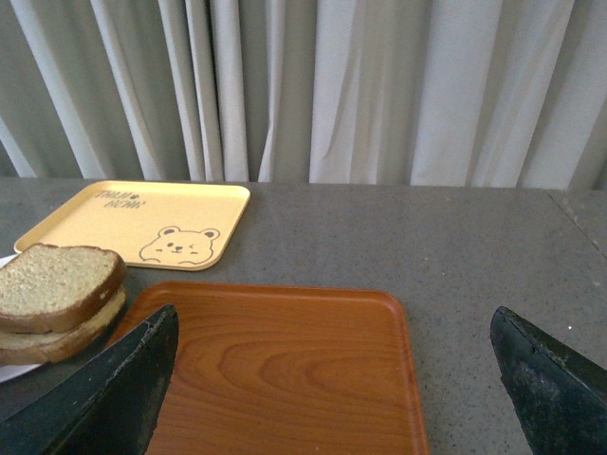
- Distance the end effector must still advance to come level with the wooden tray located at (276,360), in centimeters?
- Approximately 18.5 cm.
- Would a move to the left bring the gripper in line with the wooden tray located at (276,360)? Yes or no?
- yes
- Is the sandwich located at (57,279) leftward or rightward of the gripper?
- My answer: left.
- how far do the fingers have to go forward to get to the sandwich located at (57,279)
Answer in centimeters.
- 22.2 cm.
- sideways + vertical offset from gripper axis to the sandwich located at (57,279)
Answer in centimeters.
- Go 25.4 cm left and 15.7 cm down.
